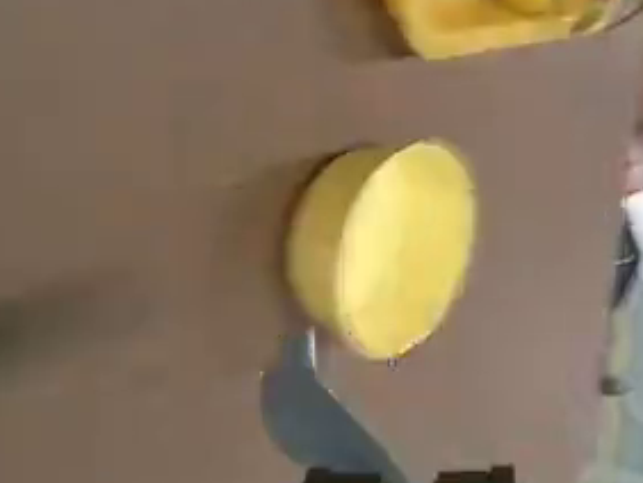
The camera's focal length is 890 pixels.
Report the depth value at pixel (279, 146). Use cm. 45.4 centimeters
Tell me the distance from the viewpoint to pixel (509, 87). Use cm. 60.3 centimeters
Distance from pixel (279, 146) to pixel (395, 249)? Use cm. 10.3 centimeters
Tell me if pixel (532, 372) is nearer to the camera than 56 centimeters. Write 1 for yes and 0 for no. 0
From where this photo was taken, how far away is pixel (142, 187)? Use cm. 39.9 centimeters
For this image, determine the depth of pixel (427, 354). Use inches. 23.9 inches
